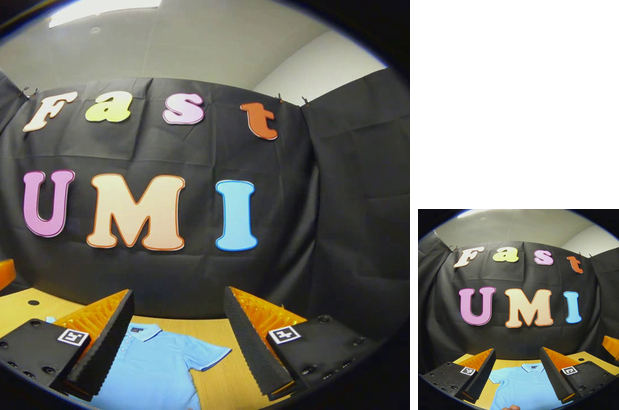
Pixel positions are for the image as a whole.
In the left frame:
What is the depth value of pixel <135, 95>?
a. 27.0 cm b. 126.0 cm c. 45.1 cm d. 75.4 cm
d
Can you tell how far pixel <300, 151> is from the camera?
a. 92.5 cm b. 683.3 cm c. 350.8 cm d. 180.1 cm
a
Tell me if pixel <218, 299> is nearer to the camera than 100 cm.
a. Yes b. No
a
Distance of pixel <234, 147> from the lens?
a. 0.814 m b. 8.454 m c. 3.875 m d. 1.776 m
a
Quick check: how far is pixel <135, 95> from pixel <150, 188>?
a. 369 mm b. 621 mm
b
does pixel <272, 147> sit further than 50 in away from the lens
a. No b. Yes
a
